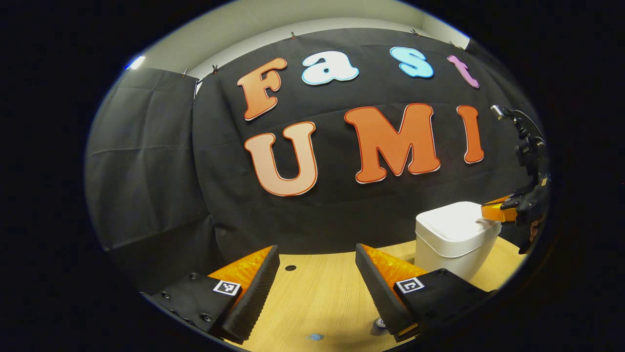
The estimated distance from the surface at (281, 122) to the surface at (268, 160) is 17.8 cm.
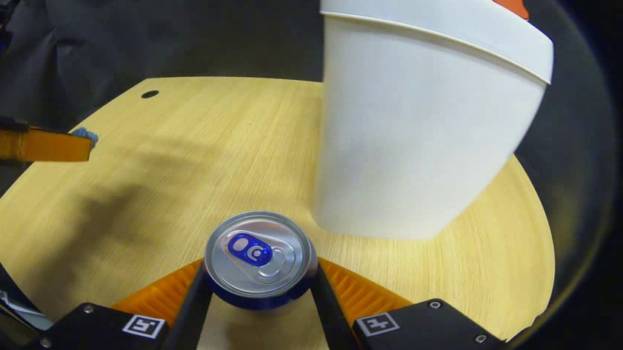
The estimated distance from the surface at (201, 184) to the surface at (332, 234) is 18.5 cm.
